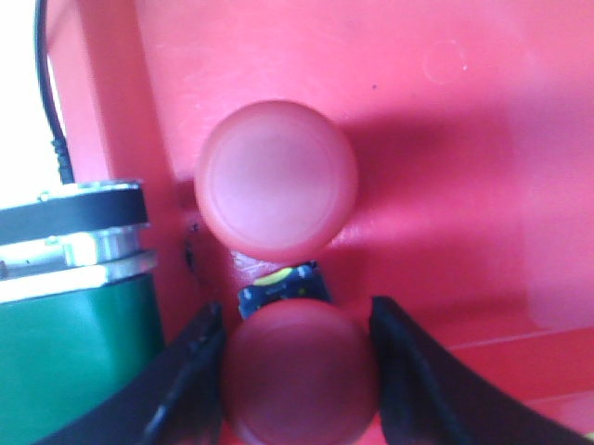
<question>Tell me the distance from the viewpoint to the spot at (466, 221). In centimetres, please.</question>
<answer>17.9 centimetres</answer>
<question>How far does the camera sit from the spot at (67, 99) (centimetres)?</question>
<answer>15.6 centimetres</answer>
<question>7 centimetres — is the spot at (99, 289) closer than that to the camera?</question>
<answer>nope</answer>
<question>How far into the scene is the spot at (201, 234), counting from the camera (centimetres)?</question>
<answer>18.4 centimetres</answer>
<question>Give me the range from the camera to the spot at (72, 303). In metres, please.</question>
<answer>0.117 metres</answer>
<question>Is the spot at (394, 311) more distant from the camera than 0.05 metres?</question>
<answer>yep</answer>
